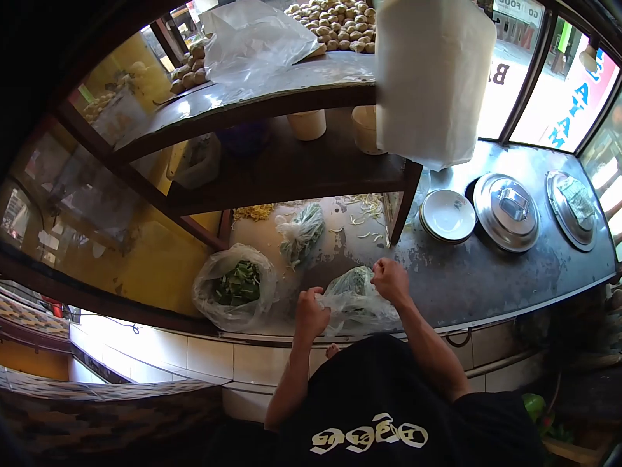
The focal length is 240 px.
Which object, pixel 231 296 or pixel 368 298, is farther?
pixel 231 296

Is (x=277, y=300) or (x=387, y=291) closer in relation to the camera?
(x=387, y=291)

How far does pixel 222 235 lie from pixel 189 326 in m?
0.31

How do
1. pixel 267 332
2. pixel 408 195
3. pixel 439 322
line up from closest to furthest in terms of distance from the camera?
pixel 408 195, pixel 439 322, pixel 267 332

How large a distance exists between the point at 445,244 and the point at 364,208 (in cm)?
27.2

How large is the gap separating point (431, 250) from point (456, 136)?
47.9 cm

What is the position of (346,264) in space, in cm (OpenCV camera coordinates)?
(9.8, 8.8, 66.2)

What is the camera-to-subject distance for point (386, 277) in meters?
0.46

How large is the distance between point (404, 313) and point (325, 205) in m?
0.43

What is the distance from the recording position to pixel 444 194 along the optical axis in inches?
24.55

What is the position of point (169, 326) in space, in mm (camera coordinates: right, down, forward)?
(-429, 275, 591)

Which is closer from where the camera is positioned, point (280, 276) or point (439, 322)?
point (439, 322)

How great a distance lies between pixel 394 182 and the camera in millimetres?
409

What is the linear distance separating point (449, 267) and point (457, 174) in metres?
0.40

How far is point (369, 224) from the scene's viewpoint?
0.70 meters

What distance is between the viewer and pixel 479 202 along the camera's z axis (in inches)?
23.95

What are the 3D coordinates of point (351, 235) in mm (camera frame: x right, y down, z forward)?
(119, 5, 693)

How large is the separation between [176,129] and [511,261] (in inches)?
35.16

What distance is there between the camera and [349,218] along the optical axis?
716mm

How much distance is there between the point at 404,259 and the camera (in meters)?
0.64

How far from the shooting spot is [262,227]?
77.3 centimetres

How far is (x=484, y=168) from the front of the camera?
73.6 centimetres

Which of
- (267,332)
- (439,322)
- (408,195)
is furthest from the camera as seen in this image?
(267,332)
